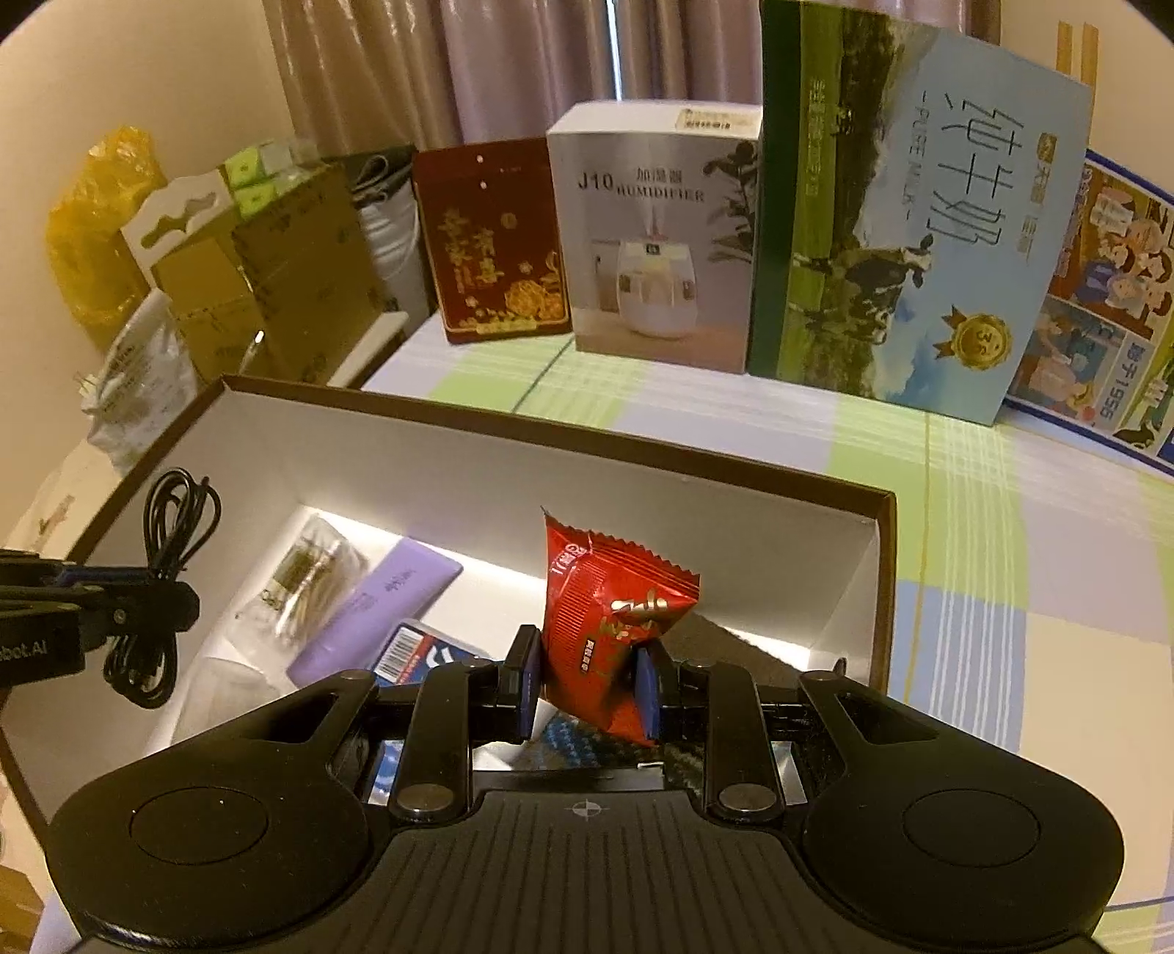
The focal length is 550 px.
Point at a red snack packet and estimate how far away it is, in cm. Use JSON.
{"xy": [613, 594], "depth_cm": 12.5}
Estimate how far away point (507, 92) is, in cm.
100.3
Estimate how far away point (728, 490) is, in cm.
18.8
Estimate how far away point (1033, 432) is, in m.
0.326
